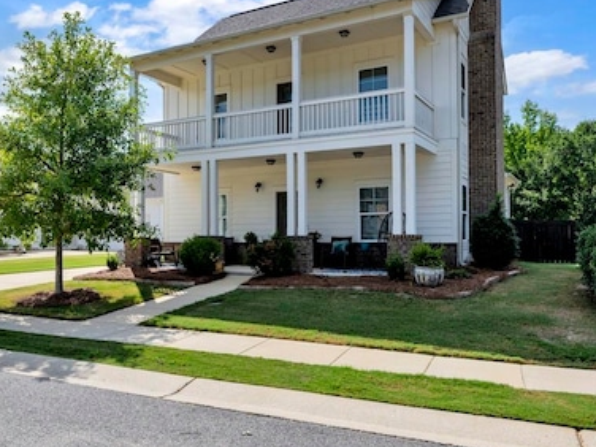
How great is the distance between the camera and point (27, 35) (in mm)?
11855

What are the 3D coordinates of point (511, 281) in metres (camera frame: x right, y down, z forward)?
(5.22, 1.43, 14.15)

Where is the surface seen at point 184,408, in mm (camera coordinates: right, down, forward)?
(-1189, 1928, 5690)

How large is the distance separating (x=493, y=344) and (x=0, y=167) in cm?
1012

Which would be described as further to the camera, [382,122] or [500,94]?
[500,94]

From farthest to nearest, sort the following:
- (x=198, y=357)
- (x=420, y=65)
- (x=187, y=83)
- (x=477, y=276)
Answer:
(x=187, y=83)
(x=420, y=65)
(x=477, y=276)
(x=198, y=357)

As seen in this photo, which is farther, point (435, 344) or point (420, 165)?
point (420, 165)

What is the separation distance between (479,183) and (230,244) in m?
8.27

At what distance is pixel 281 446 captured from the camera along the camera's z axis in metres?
4.72

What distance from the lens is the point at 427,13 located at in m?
15.4

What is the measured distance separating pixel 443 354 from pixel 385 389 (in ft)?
6.60

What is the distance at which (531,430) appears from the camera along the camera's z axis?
17.2 ft

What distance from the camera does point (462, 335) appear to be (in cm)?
898

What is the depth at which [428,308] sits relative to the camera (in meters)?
10.8

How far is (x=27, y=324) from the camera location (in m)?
10.1

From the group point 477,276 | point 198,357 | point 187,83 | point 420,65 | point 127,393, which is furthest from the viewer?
point 187,83

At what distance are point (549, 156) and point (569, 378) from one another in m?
34.8

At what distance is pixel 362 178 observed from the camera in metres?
17.6

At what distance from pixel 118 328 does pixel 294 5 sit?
50.3 feet

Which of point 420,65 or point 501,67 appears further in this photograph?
point 501,67

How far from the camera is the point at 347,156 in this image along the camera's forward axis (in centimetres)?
1699

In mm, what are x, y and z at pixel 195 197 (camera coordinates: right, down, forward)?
(-3752, -957, 19919)

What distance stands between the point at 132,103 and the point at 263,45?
5.51 metres
